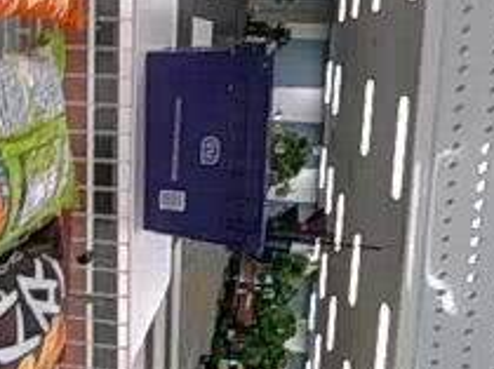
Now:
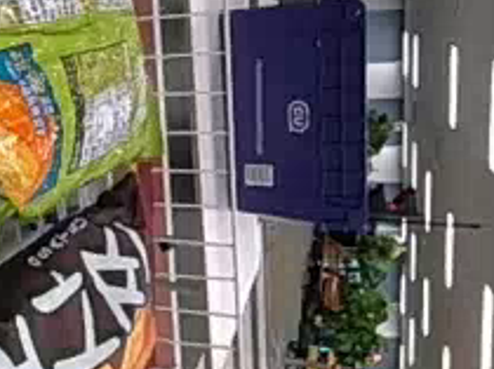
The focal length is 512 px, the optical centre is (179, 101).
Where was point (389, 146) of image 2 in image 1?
[307, 169]
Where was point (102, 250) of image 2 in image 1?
[31, 275]
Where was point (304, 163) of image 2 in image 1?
[212, 192]
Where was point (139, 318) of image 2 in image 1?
[55, 323]
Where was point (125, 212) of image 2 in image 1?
[50, 247]
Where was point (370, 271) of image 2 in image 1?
[282, 287]
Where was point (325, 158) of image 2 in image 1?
[231, 189]
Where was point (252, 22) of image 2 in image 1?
[171, 64]
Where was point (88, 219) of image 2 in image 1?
[23, 253]
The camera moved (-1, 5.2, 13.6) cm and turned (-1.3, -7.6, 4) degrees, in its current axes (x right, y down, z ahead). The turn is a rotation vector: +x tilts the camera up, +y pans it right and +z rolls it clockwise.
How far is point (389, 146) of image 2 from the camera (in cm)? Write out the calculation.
Match in image 1: (307, 169)
Lens distortion: small
Without the rotation = (307, 169) rotated by (1.3, 7.6, -4) degrees = (386, 148)
Parallax in x = 386 - 389 = -3 px, too small to triangulate
Estimated depth ≈ 920.3 cm
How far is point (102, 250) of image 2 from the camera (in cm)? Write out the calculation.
Match in image 1: (31, 275)
Lens distortion: small
Without the rotation = (31, 275) rotated by (1.3, 7.6, -4) degrees = (115, 265)
Parallax in y = 265 - 250 = 15 px
Pixels from centre = 265 - 101 = 164 px
Depth = (focal length · move down - pixels from centre · move ahead) / parallax = (512 · 5.2 - 164 · 13.6) / 15 = (2662.4 - 2230.4) / 15 = 432 / 15 = 28.8 cm
